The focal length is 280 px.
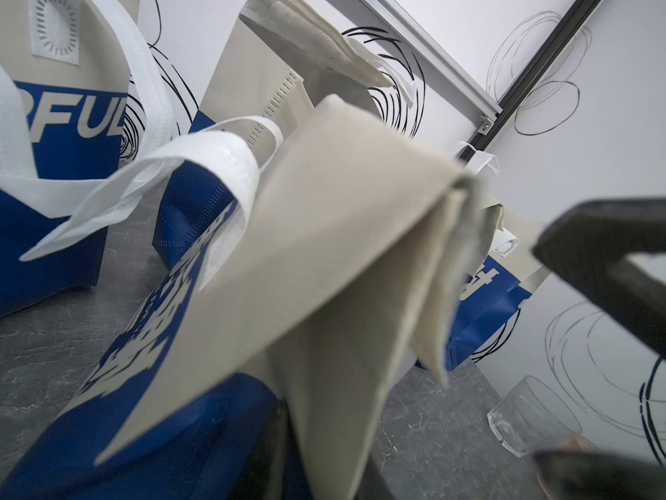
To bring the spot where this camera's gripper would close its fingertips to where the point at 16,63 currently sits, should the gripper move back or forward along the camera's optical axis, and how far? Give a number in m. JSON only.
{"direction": "forward", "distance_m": 0.030}

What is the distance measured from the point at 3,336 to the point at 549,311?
2.607 feet

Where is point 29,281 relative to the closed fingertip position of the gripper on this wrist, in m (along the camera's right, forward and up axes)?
(-0.215, 0.090, 0.030)

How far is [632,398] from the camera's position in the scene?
1.601 feet

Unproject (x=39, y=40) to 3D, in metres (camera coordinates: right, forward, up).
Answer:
(-0.151, 0.130, 0.101)

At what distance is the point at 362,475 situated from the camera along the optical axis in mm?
61

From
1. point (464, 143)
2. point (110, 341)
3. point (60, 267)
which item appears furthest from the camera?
point (464, 143)

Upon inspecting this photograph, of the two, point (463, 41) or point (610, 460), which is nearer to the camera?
point (610, 460)

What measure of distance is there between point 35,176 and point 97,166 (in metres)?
0.107

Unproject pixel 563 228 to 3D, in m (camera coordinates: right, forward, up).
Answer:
(0.048, 0.063, 0.004)

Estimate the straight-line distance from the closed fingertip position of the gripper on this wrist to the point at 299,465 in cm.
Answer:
2.4

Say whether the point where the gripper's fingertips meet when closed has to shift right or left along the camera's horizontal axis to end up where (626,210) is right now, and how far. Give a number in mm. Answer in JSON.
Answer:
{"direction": "right", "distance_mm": 64}

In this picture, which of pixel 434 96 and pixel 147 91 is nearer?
pixel 147 91

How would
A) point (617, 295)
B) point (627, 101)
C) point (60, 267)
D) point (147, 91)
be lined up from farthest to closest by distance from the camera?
point (627, 101)
point (60, 267)
point (147, 91)
point (617, 295)

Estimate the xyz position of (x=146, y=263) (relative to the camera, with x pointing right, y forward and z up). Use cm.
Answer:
(-23.4, 32.8, -1.6)

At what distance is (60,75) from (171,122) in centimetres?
6.3

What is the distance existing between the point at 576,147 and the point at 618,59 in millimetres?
161

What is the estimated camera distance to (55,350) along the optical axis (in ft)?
0.690

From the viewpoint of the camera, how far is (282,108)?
225 mm

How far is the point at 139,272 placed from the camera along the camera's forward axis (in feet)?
1.025

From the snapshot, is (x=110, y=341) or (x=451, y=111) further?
(x=451, y=111)

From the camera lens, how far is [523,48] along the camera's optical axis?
2.240 ft

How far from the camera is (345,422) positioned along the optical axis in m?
0.063

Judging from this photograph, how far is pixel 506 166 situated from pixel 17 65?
0.834 meters

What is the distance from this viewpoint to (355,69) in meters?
0.265

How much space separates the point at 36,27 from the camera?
0.127 m

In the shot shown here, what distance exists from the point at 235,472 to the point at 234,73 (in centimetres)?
24.5
